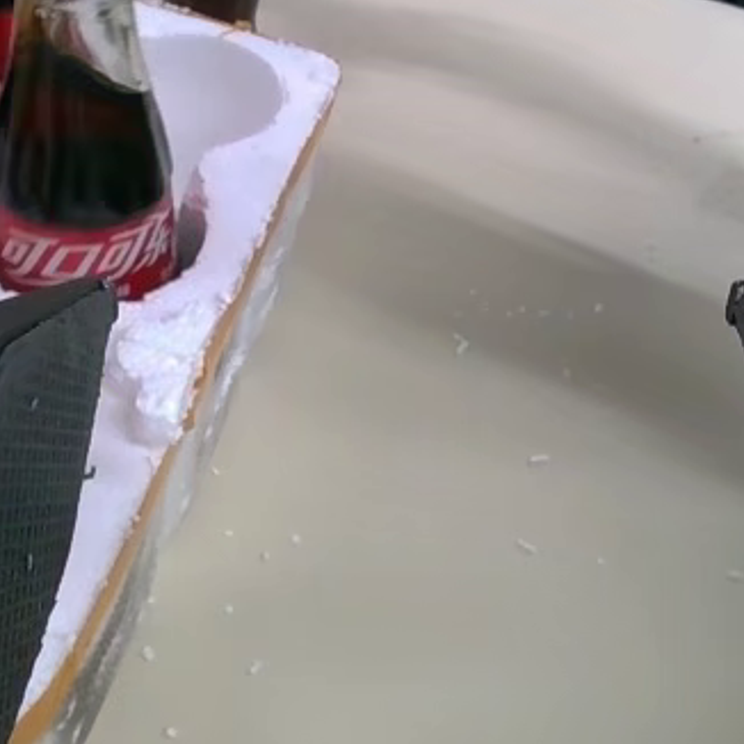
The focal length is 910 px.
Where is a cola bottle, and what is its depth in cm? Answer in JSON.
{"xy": [81, 208], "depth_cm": 22.8}
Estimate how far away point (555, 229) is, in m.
0.443
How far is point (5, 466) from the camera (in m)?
0.072
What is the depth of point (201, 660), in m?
0.260
